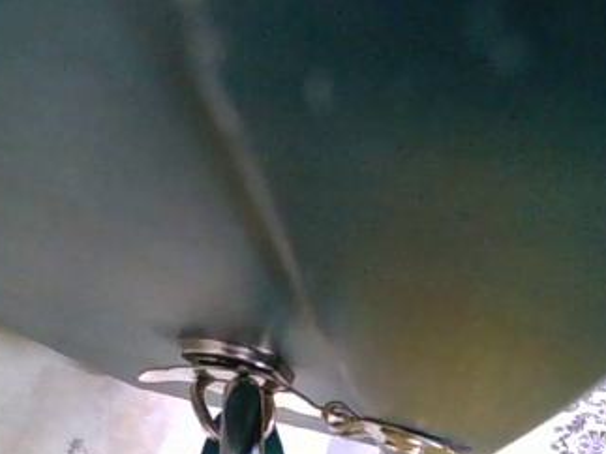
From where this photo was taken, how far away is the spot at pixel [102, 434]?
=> 0.165 metres
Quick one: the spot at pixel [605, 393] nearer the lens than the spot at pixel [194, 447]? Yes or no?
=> no
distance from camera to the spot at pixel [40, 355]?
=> 0.133 metres
